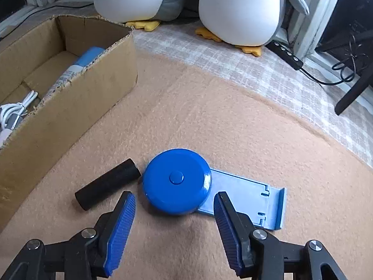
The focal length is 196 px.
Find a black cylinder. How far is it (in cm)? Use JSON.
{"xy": [108, 184], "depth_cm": 13.4}
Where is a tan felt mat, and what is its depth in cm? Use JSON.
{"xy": [236, 128], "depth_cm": 17.9}
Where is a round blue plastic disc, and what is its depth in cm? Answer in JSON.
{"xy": [176, 180], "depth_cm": 13.5}
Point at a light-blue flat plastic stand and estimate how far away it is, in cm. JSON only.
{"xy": [249, 194], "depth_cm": 14.3}
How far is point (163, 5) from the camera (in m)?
0.243
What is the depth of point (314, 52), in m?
0.255
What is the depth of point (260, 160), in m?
0.163
